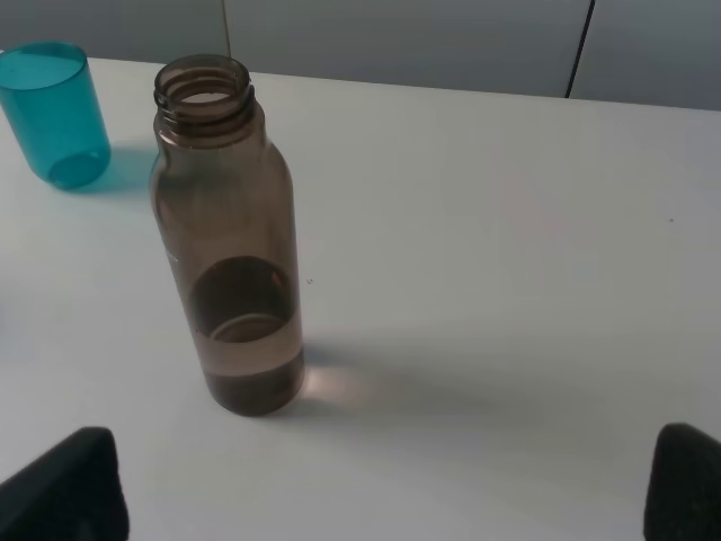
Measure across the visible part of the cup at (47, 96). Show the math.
Real size ≈ 11.6 cm
Edge pixels: (33, 43), (71, 187)
Size in pixels = √((71 - 33)² + (187 - 43)²) = 149 px
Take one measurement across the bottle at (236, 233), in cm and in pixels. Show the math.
Real size ≈ 6.5 cm
Edge pixels: (162, 239), (294, 230)
Size in pixels = √((294 - 162)² + (239 - 230)²) = 132 px
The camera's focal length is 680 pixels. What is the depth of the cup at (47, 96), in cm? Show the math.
Depth = focal length × real size / size in pixels = 680 × 11.6 / 149 = 52.9 cm
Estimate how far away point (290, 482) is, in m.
0.399
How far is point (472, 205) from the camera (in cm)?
56.6
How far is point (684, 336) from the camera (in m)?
0.482
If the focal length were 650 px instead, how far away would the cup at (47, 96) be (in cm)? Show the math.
Depth = focal length × real size / size in pixels = 650 × 11.6 / 149 = 50.6 cm
